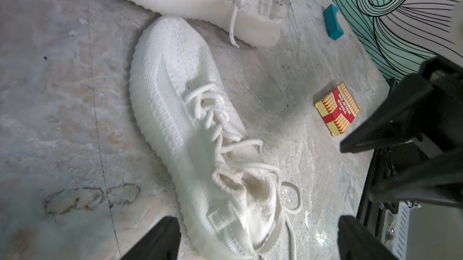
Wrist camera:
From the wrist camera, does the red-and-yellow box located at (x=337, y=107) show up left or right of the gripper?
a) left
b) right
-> b
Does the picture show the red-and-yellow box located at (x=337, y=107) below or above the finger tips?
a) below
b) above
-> b
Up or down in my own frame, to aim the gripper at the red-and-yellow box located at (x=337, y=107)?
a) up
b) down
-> b
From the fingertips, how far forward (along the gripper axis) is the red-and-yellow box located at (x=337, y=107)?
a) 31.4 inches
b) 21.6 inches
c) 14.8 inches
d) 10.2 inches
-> d
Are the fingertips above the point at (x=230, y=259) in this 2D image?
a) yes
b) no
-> a
